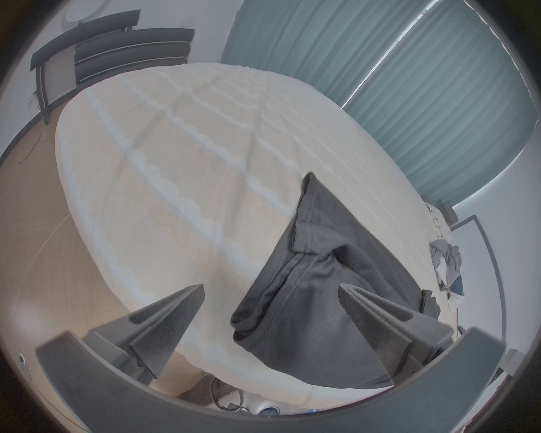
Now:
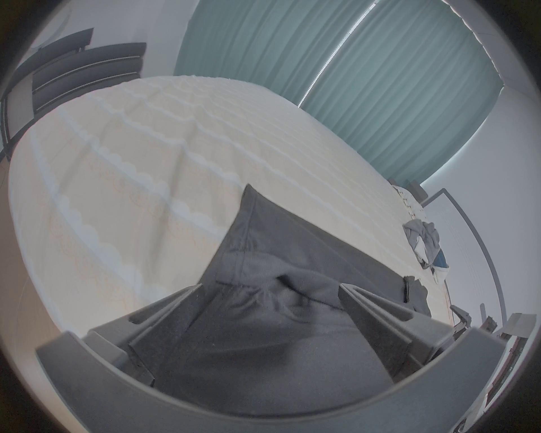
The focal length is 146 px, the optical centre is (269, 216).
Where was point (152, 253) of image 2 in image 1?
[231, 213]
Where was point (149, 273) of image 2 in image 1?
[227, 229]
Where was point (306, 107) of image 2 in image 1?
[349, 110]
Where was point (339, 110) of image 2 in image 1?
[382, 117]
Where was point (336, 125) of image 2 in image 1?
[377, 132]
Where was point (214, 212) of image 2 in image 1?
[280, 191]
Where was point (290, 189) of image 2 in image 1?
[338, 185]
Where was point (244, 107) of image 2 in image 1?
[296, 104]
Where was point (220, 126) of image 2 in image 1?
[279, 118]
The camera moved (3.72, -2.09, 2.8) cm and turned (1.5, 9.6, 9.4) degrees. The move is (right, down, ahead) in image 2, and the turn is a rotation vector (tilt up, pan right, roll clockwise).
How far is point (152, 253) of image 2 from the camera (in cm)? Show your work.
Same point in image 1: (231, 213)
Lens distortion: too large to triangulate
Depth by eye ~ 9.6 cm
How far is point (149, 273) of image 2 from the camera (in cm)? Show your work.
Same point in image 1: (227, 229)
Lens distortion: too large to triangulate
Depth by eye ~ 8.8 cm
